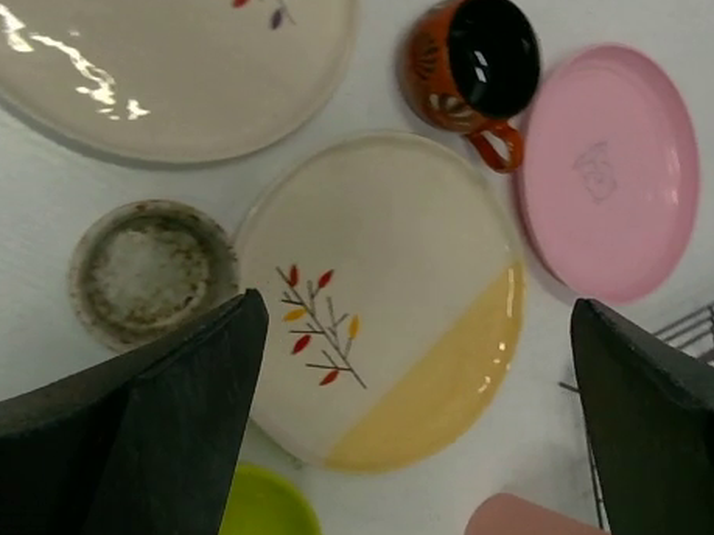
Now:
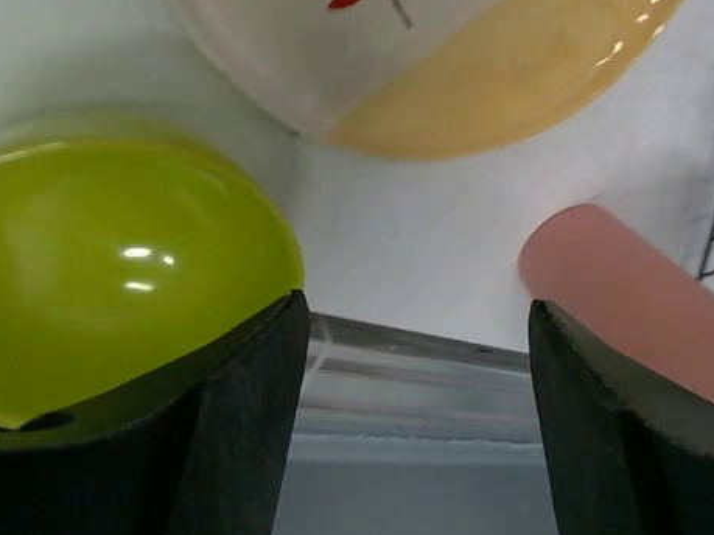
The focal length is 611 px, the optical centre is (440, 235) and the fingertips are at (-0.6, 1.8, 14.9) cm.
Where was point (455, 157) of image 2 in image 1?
[402, 466]
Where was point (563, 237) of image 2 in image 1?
[490, 518]
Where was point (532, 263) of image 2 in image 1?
out of view
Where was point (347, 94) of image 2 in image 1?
[332, 434]
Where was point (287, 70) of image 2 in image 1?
[297, 424]
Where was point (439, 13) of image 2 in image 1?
[381, 378]
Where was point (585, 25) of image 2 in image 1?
[464, 371]
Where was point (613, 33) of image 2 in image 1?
[482, 372]
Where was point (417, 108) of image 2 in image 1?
[374, 437]
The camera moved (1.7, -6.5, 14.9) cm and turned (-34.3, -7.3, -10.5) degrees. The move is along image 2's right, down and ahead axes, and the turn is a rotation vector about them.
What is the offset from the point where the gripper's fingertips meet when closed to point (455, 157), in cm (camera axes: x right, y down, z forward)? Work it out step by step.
Same point in image 1: (402, 466)
Lens distortion: small
With the camera's turn undone = (402, 466) rotated by (34.3, 7.3, 10.5) degrees = (476, 86)
Shift in y = 86 − 157 = -71 px
Pixels from centre = 86 − 235 = -149 px
Depth = (focal length × move down − pixels from centre × move ahead) / shift = (611 × (-6.5) − (-149) × 14.9) / (-71) = (-3971.5 − (-2220.1)) / (-71) = -1751.4 / (-71) = 24.7 cm
Right of the camera = (x − centre x) × depth / focal length = (455 − 440) × 24.7 / 611 = 0.6 cm
Down from the camera = (y − centre y) × depth / focal length = (157 − 235) × 24.7 / 611 = -3.2 cm
From the fingertips = (right, down, depth) − fingertips = (0.6, -3.2, 24.7) − (-0.6, 1.8, 14.9) = (1.2, -5.0, 9.8) cm
Between the fingers? no
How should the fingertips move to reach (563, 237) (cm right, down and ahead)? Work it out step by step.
Same point in image 1: (490, 518)
Lens distortion: small
With the camera's turn undone = (490, 518) rotated by (34.3, 7.3, 10.5) degrees = (548, 147)
Shift in y = 147 − 237 = -90 px
Pixels from centre = 147 − 235 = -88 px
Depth = (focal length × move down − pixels from centre × move ahead) / shift = (611 × (-6.5) − (-88) × 14.9) / (-90) = (-3971.5 − (-1311.2)) / (-90) = -2660.3 / (-90) = 29.6 cm
Right of the camera = (x − centre x) × depth / focal length = (563 − 440) × 29.6 / 611 = 6.0 cm
Down from the camera = (y − centre y) × depth / focal length = (237 − 235) × 29.6 / 611 = 0.1 cm
From the fingertips = (right, down, depth) − fingertips = (6.0, 0.1, 29.6) − (-0.6, 1.8, 14.9) = (6.6, -1.7, 14.7) cm
Between the fingers? no
